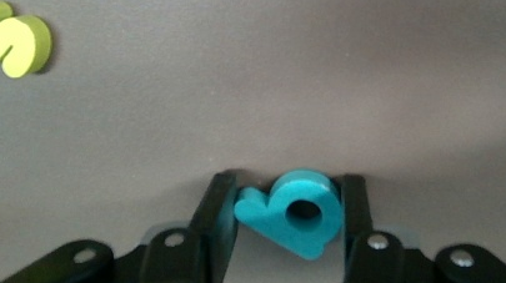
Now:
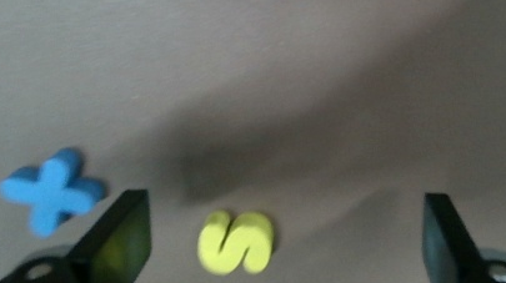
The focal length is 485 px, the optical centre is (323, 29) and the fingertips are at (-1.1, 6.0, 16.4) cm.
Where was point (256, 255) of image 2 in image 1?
[16, 56]
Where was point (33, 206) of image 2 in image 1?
out of view
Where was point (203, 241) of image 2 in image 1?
out of view
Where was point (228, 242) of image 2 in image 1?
out of view
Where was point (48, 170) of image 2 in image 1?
out of view
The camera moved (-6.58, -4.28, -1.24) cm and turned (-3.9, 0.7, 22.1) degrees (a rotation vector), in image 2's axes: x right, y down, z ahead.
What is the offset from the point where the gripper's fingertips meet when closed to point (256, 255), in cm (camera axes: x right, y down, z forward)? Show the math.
In image 1: (16, 56)
Lens distortion: small
Corrected for the turn = (16, 56) rotated by (3.9, -0.7, -22.1) degrees = (37, 138)
Shift in x = 37 − 256 = -219 px
Pixels from centre = 37 − 323 = -286 px
Depth = (focal length × move right − pixels from centre × move ahead) / shift = (485 × (-6.58) − (-286) × (-1.24)) / (-219) = (-3191.3 − 354.64) / (-219) = -3545.94 / (-219) = 16.2 cm
Right of the camera = (x − centre x) × depth / focal length = (256 − 323) × 16.2 / 485 = -2.2 cm
Down from the camera = (y − centre y) × depth / focal length = (255 − 29) × 16.2 / 485 = 7.5 cm
From the fingertips = (right, down, depth) − fingertips = (-2.2, 7.5, 16.2) − (-1.1, 6.0, 16.4) = (-1.1, 1.5, -0.2) cm
Between the fingers? maybe
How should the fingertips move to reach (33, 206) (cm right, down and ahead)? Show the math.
In image 1: out of view, so can't triangulate
Depth by eye ≈ 16.1 cm
Right of the camera = (x − centre x) × depth / focal length = (33 − 323) × 16.1 / 485 = -9.6 cm
Down from the camera = (y − centre y) × depth / focal length = (206 − 29) × 16.1 / 485 = 5.9 cm
From the fingertips = (right, down, depth) − fingertips = (-9.6, 5.9, 16.1) − (-1.1, 6.0, 16.4) = (-8.5, -0.1, -0.3) cm
Between the fingers? no
